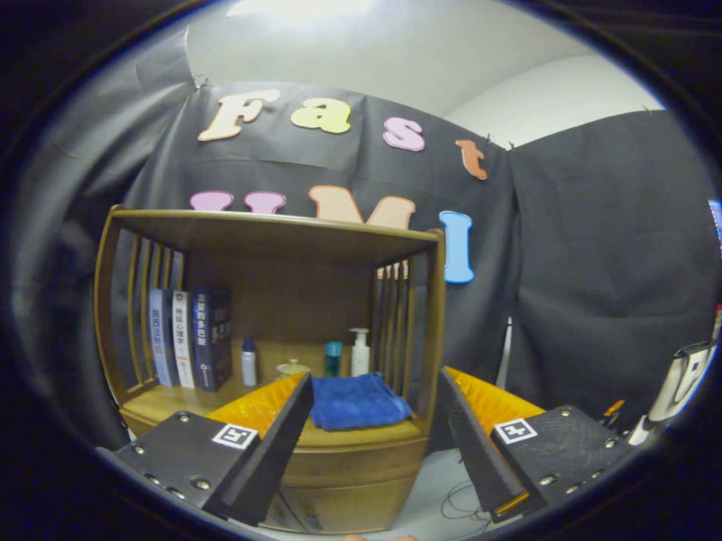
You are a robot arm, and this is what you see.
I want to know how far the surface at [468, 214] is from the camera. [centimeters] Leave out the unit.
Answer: 87.1
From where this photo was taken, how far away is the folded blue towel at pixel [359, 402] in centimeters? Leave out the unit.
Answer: 36.7
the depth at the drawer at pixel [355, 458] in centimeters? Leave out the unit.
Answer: 25.9
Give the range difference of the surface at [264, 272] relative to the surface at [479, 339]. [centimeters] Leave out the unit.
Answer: -18.6
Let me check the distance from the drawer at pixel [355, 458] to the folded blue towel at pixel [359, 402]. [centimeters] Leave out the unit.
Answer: 12.3
